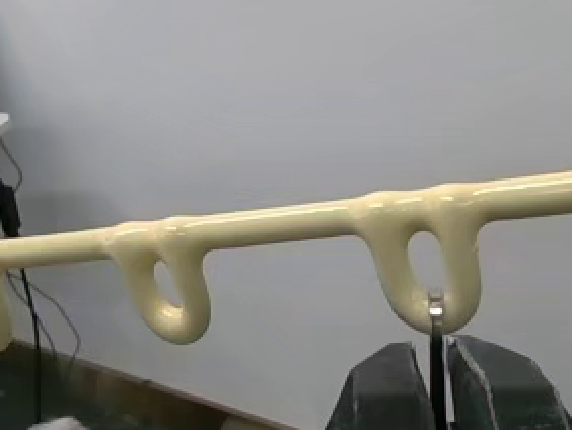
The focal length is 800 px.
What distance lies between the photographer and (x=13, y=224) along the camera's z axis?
3.314 ft

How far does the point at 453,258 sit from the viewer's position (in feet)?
0.349

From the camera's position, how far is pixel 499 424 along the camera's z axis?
0.242 feet

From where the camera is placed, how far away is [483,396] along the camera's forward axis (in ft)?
0.260
